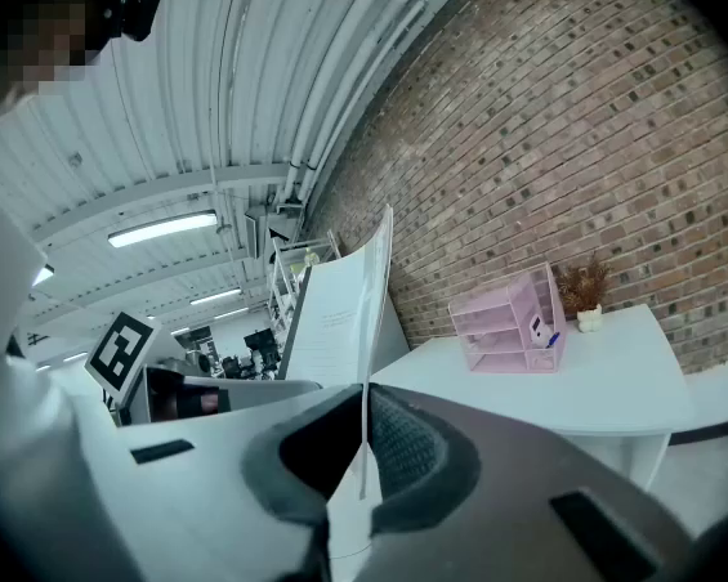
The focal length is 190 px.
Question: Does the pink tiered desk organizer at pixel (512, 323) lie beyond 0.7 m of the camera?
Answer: No.

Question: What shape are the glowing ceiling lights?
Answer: Long and rectangular

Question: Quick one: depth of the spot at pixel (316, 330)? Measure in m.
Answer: It's 0.164 m away.

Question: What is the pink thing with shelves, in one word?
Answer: Organizer

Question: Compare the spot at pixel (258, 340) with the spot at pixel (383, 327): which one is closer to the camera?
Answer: The spot at pixel (383, 327) is closer to the camera.

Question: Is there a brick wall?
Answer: Yes, on the right

